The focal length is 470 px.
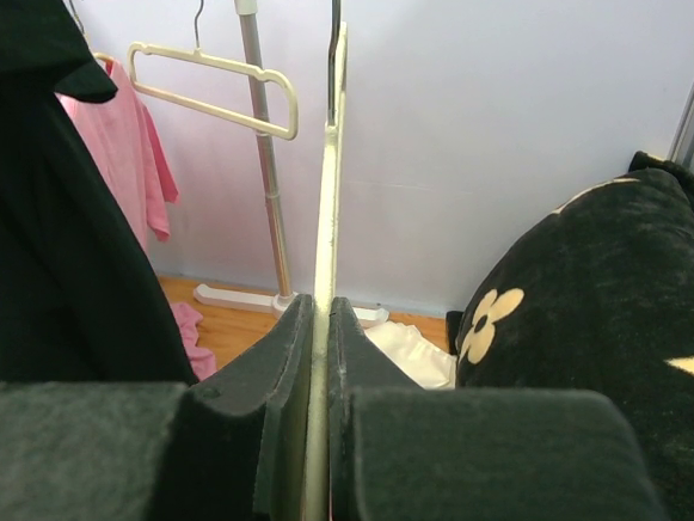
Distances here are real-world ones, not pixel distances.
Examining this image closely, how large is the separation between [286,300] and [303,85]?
1.228 ft

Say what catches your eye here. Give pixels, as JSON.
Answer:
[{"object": "hanger", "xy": [332, 167]}, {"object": "t-shirt", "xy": [36, 227]}]

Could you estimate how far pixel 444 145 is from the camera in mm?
734

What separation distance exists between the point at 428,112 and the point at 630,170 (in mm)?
305

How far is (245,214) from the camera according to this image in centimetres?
90.1

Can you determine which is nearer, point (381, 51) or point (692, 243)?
point (692, 243)

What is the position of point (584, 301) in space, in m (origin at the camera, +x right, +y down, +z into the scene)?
(0.211, 0.037, 0.413)

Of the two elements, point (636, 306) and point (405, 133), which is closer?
point (636, 306)

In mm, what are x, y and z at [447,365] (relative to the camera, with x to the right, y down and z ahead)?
(149, 155, 697)

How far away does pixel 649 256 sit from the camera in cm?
43.0

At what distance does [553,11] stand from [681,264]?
15.25 inches

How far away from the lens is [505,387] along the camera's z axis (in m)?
0.408

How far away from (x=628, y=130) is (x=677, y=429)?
0.513 m

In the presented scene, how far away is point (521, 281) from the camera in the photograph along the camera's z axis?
510 mm

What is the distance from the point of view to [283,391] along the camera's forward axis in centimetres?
7.6

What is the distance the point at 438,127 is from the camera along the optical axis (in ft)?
2.370

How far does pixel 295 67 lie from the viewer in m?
0.734

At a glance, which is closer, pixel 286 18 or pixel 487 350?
pixel 487 350
